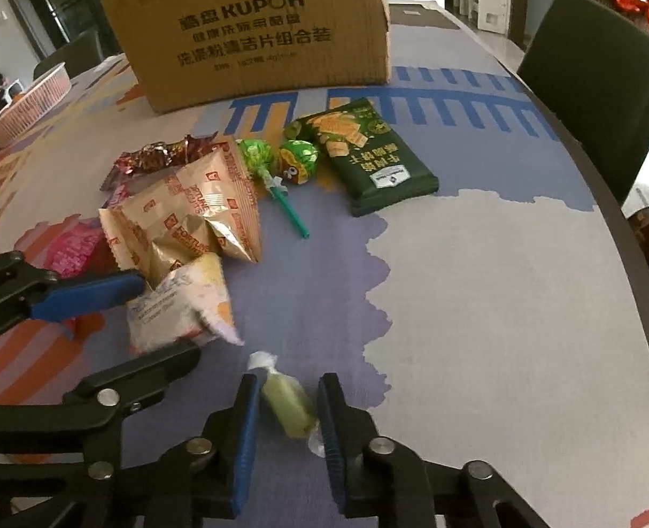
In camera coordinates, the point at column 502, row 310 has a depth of 135 millimeters.
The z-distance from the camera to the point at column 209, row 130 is 247 millimeters.
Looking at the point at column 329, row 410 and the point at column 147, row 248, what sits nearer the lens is the point at column 329, row 410.
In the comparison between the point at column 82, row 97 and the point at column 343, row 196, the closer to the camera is the point at column 343, row 196.
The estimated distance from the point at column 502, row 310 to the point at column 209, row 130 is 246 millimeters.
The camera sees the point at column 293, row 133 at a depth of 208 millimeters.
